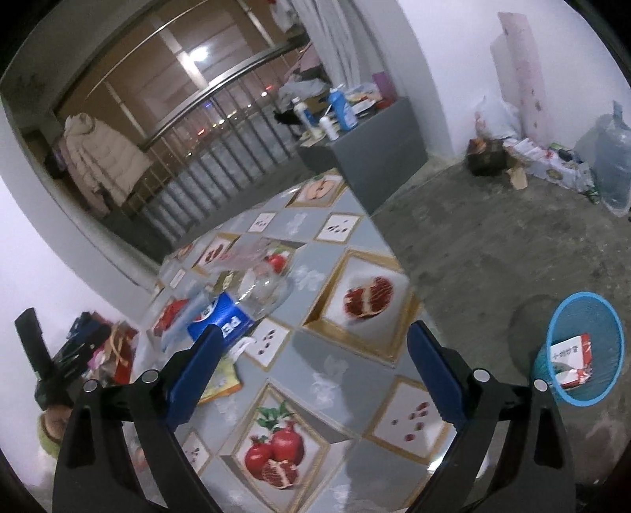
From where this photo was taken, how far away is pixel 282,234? Somewhere near 45.5 centimeters.
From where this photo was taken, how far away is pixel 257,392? Somewhere near 25.9 centimeters.
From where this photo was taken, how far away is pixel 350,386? Somewhere near 21.6 centimeters.
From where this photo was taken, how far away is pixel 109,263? Somewhere near 114.8 centimeters.
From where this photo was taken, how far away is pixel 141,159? Somewhere near 154.4 centimeters.
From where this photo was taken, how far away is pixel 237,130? Somewhere near 199.8 centimeters.
